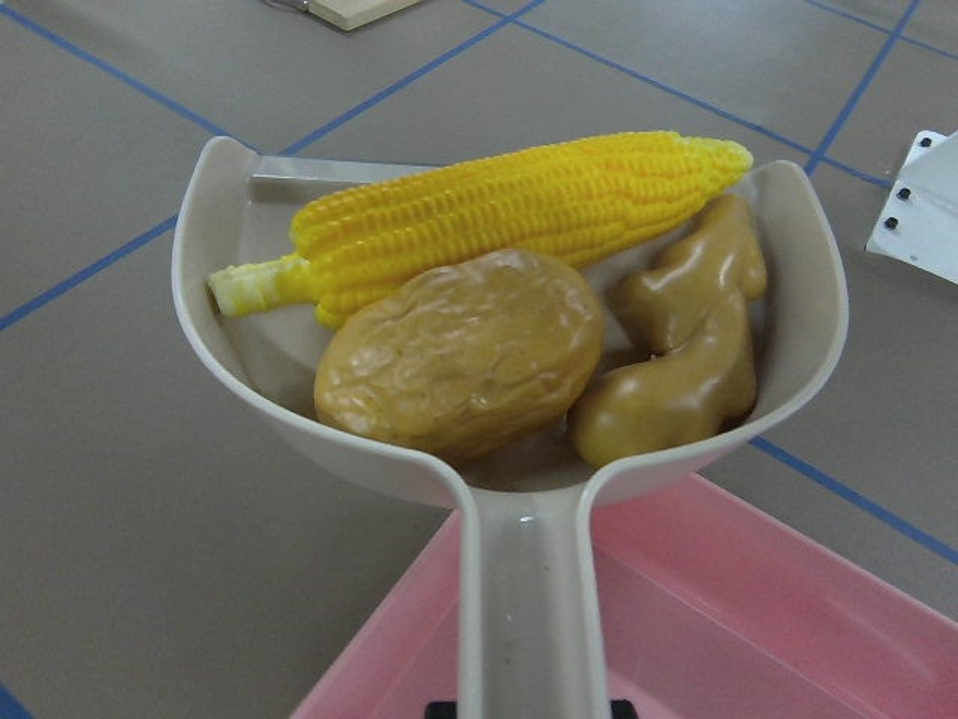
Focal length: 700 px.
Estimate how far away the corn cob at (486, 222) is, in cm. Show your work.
Actual span ≈ 19.3 cm
Opposite edges: (211, 289), (751, 158)
Apparent span = √((751 - 211)² + (289 - 158)²) = 556 px
Depth = focal length × actual span / apparent span = 700 × 19.3 / 556 = 24.3 cm
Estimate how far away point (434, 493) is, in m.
0.175
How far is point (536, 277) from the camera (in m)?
0.207
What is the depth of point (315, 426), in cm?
16.6
